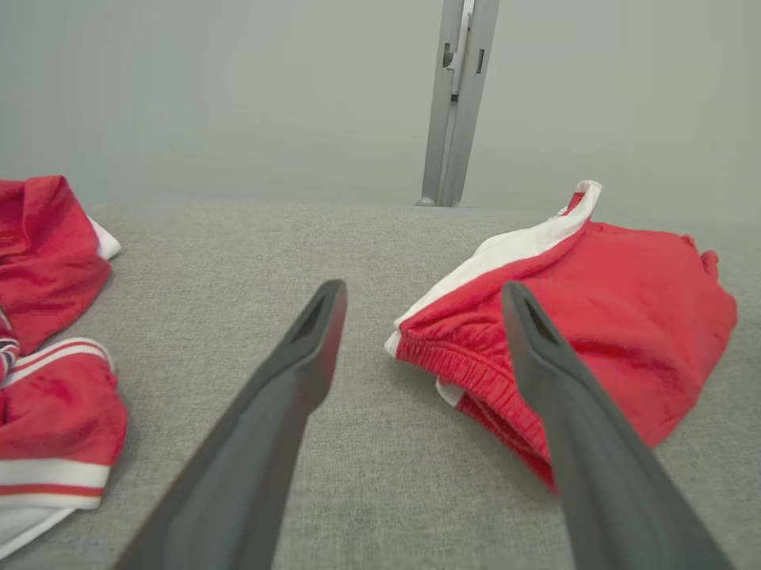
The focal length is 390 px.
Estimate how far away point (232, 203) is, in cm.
38.5
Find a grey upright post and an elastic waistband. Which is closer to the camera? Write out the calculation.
Grey upright post: at (465, 102), depth: about 64.6 cm
Elastic waistband: at (452, 365), depth: about 18.1 cm
Depths: 18.1 < 64.6
Answer: elastic waistband
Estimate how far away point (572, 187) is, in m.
0.755
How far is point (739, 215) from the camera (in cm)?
84.9
